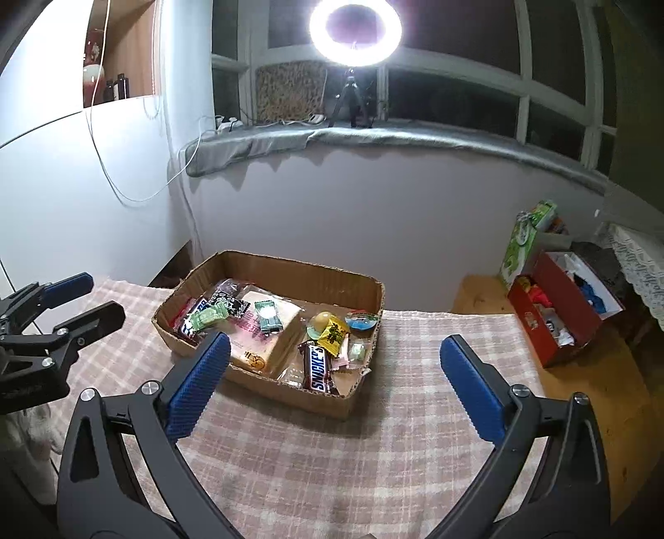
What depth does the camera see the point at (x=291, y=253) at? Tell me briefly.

81.2 cm.

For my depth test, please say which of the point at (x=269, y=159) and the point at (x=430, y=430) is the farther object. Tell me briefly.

The point at (x=269, y=159), I'd say.

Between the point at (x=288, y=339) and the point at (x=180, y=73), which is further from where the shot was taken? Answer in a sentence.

The point at (x=180, y=73) is more distant.

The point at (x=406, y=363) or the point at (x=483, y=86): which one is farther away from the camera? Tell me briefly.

the point at (x=483, y=86)

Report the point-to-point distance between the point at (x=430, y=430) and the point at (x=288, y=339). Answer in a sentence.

It's about 19.3 cm.

